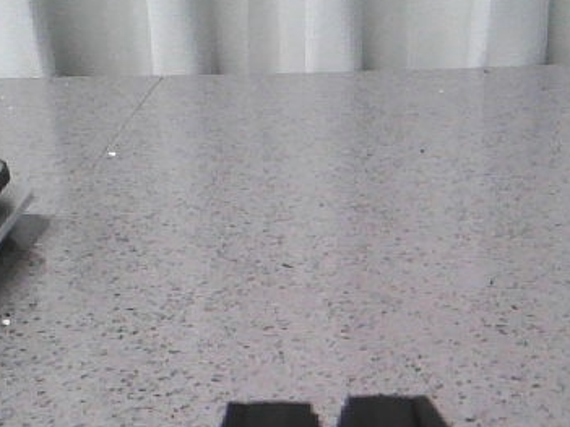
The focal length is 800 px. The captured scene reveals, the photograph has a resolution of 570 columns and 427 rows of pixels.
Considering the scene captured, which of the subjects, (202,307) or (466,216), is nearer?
(202,307)

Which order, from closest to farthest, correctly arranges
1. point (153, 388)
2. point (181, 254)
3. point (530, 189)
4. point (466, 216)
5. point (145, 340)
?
point (153, 388) < point (145, 340) < point (181, 254) < point (466, 216) < point (530, 189)

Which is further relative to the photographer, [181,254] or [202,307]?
[181,254]

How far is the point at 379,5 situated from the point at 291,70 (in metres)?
0.094

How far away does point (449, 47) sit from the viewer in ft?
2.301

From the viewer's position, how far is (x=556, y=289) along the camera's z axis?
328 mm

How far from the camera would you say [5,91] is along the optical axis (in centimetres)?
66.4

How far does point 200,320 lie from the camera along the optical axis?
318mm

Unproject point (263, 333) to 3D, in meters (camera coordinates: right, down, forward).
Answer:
(-0.008, 0.046, 0.307)

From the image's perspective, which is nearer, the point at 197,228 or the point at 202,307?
the point at 202,307

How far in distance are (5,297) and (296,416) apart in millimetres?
272

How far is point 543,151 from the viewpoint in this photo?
1.581ft

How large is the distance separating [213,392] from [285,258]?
0.103 m

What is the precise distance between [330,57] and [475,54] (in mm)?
124

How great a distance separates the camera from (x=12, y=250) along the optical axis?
1.266 feet

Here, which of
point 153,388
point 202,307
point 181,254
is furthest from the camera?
point 181,254

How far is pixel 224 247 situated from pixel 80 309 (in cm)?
7.7

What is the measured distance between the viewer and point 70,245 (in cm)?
38.9

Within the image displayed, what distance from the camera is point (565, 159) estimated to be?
0.469m

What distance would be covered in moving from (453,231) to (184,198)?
0.483ft

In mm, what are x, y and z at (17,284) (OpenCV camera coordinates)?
(-117, 31, 354)

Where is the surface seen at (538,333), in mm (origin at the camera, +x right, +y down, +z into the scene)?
(96, 45, 299)

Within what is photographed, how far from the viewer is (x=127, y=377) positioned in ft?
0.935
